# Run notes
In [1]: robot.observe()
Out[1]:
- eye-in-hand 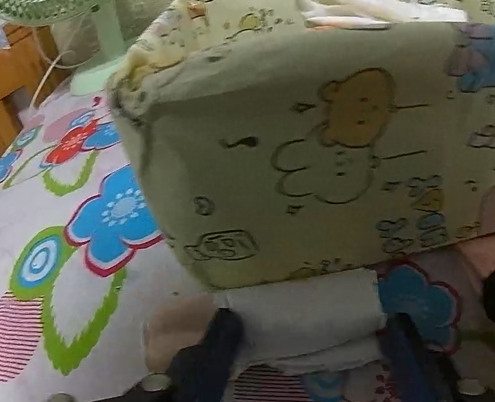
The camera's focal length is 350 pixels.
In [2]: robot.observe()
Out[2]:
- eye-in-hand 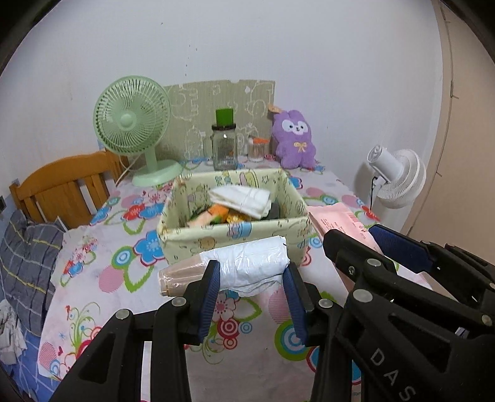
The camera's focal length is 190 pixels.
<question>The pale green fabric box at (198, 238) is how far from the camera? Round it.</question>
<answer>8 in</answer>
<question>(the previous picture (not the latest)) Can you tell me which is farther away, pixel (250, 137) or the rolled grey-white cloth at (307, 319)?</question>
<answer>the rolled grey-white cloth at (307, 319)</answer>
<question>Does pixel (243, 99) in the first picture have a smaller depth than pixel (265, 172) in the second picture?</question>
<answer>yes</answer>
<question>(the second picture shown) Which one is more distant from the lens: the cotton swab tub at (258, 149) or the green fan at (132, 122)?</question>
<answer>the cotton swab tub</answer>
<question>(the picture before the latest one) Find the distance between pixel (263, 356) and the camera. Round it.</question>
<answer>4 in</answer>
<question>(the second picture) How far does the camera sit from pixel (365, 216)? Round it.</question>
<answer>16 in</answer>
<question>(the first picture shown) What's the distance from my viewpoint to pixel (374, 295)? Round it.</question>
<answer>4 in</answer>
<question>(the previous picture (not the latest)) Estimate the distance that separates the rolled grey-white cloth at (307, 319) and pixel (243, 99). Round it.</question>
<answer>3 in</answer>
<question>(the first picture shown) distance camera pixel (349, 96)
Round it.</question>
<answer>3 in</answer>
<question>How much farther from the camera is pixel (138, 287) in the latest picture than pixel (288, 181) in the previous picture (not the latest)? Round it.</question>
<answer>6 in</answer>
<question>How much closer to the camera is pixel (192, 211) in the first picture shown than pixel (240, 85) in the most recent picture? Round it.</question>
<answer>19 in</answer>
